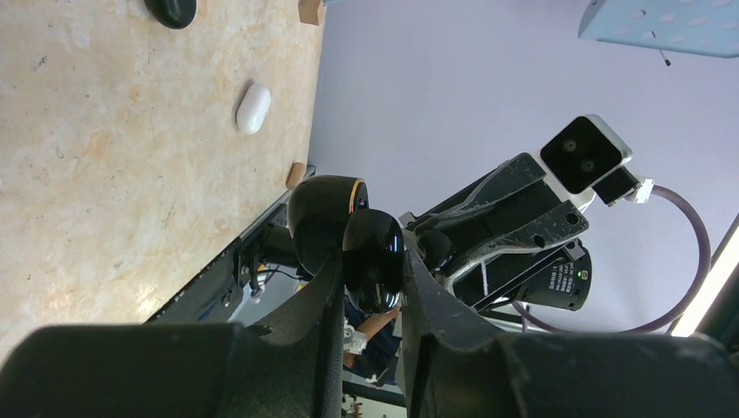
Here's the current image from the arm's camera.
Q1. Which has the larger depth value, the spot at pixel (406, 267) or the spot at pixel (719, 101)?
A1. That's the spot at pixel (719, 101).

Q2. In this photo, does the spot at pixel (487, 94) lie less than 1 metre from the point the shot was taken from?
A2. Yes.

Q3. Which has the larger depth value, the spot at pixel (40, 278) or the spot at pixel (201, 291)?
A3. The spot at pixel (201, 291), it's more distant.

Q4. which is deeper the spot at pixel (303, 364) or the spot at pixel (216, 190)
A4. The spot at pixel (216, 190) is further.

